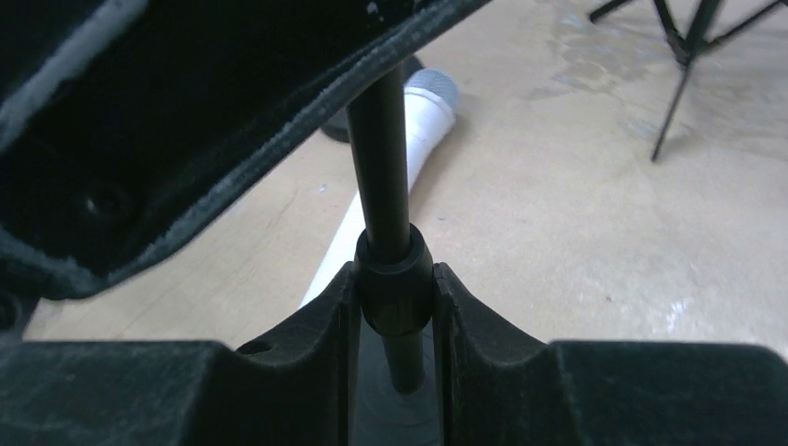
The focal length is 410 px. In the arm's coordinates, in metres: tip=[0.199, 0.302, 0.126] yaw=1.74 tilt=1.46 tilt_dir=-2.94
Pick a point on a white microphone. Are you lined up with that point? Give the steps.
White microphone: pixel (430, 87)
Going straight down, the gripper lands at: (451, 352)
Offset right in the picture ≈ 0.006 m (measured parallel to the ground, though from here the point appears left of the landing spot)
Offset up in the picture ≈ 0.177 m
Picture right, in the arm's axes = (cos(yaw), sin(yaw)) = (cos(1.74), sin(1.74)) = (-0.168, 0.986)
Picture up, in the arm's axes = (-sin(yaw), cos(yaw)) = (-0.986, -0.168)
Move = offset right × picture right + offset up × picture up = 0.006 × (-0.168, 0.986) + 0.177 × (-0.986, -0.168) = (-0.176, -0.024) m
New position = tip + move = (0.199, 0.302) + (-0.176, -0.024) = (0.023, 0.278) m
Distance to move = √((-0.176)² + (-0.024)²) = 0.178 m
Lined up (within 0.02 m)? 0.178 ≥ 0.02, so no
